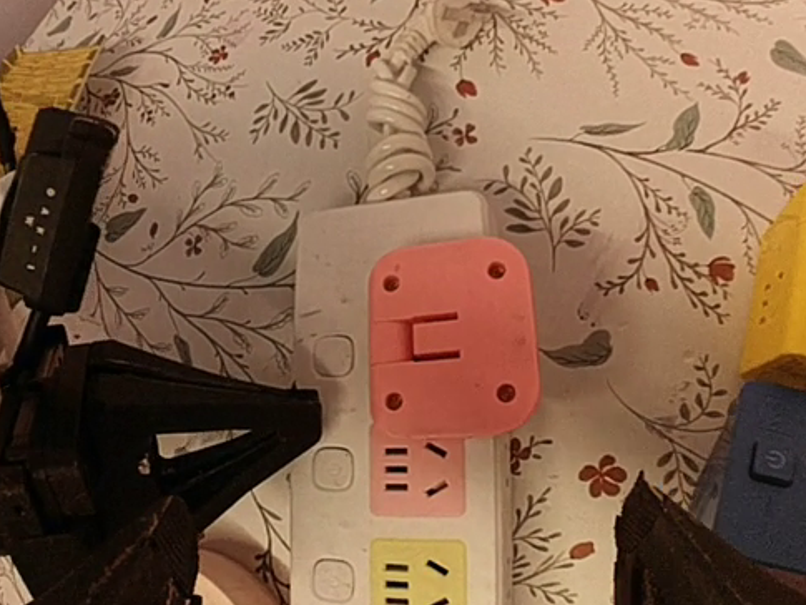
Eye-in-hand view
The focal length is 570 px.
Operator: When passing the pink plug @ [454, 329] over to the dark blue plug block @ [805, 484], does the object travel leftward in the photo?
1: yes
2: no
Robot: 2
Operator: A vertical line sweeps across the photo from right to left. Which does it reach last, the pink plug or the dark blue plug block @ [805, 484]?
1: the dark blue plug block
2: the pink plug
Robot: 2
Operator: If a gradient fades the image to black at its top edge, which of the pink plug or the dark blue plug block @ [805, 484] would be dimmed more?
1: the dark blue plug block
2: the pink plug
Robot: 2
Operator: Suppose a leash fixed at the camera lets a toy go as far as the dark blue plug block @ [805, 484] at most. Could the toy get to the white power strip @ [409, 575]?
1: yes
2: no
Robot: 2
